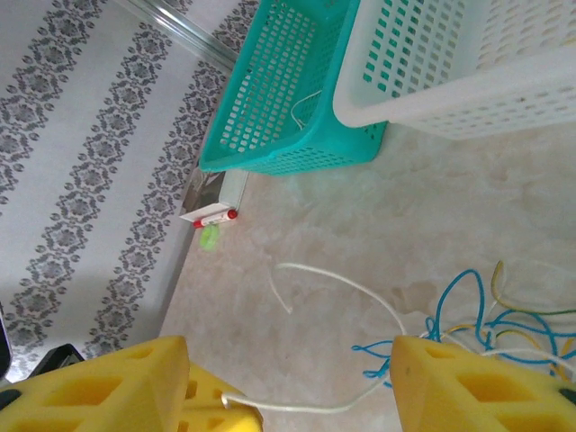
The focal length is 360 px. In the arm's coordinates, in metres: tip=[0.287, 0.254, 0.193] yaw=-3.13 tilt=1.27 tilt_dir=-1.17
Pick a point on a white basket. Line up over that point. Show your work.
White basket: pixel (459, 69)
Where the gripper would land: (554, 413)
Offset right in the picture ≈ 0.040 m (measured in the arm's xy plane; from this camera angle, the point appears left of the landing spot)
Offset up in the picture ≈ 0.255 m
Picture right, in the arm's axes = (cos(yaw), sin(yaw)) = (cos(-3.13), sin(-3.13)) = (-1.000, -0.012)
Picture up, in the arm's axes = (-sin(yaw), cos(yaw)) = (0.012, -1.000)
Move = offset right * picture right + offset up * picture up = 0.040 * (-1.000, -0.012) + 0.255 * (0.012, -1.000) = (-0.037, -0.255) m
Goal = tip + move = (0.287, 0.254) + (-0.037, -0.255) = (0.250, -0.001) m
Length of the move = sqrt((-0.037)^2 + (-0.255)^2) = 0.258 m
Lined up to begin with (within 0.02 m)? 0.258 >= 0.02, so no
